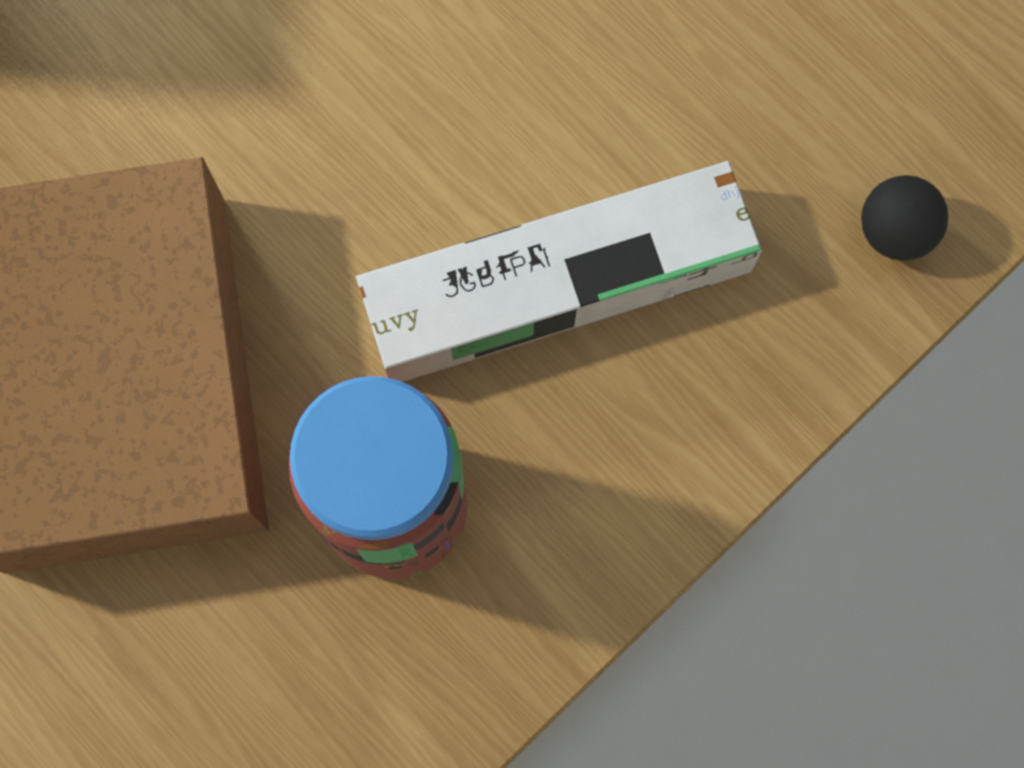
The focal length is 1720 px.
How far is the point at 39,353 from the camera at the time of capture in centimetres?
74.5

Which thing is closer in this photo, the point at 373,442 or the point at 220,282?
the point at 373,442

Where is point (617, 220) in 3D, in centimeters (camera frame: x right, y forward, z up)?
(4.8, 78.3, 7.5)

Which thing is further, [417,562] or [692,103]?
[692,103]

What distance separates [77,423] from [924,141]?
419 mm

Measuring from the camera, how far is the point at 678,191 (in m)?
0.79

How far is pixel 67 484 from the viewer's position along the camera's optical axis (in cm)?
73.3

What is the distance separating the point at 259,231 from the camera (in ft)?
2.69

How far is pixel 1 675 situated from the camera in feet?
2.54

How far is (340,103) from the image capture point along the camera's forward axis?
834mm

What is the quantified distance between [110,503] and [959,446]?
0.96 meters

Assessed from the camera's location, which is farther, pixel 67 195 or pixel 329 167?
pixel 329 167

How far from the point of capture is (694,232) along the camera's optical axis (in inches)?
30.78

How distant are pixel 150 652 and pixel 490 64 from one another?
323 mm

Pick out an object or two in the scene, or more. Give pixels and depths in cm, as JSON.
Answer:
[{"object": "ball", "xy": [904, 218], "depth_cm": 78.2}]

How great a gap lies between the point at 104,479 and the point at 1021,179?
1.480ft

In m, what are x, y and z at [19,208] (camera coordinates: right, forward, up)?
(-0.218, 0.759, 0.078)

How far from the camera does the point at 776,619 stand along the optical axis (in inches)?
58.18
